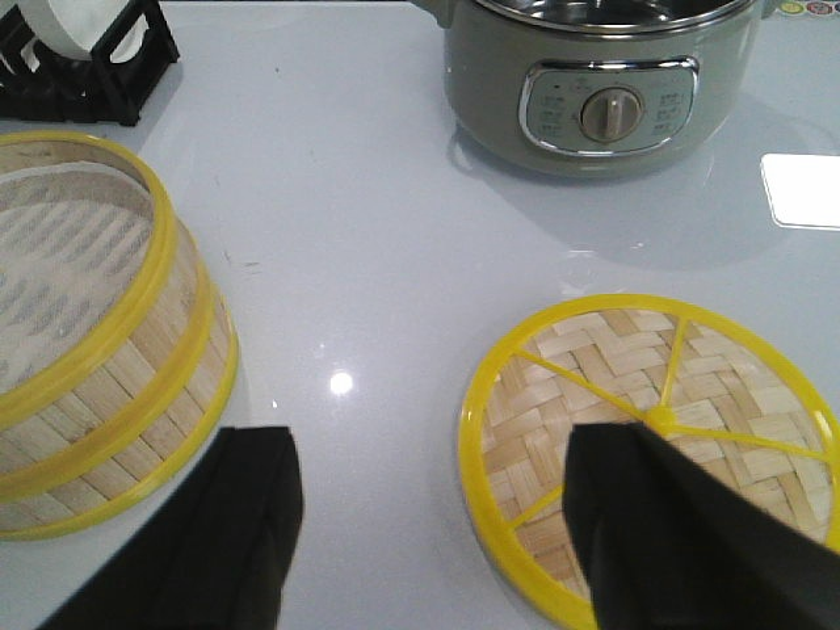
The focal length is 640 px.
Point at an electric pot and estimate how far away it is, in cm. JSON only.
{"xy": [587, 88], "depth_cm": 44.0}
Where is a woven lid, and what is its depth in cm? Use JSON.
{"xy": [666, 364], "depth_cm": 39.2}
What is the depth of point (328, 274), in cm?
49.3
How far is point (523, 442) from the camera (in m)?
0.371
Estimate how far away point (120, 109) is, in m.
0.606
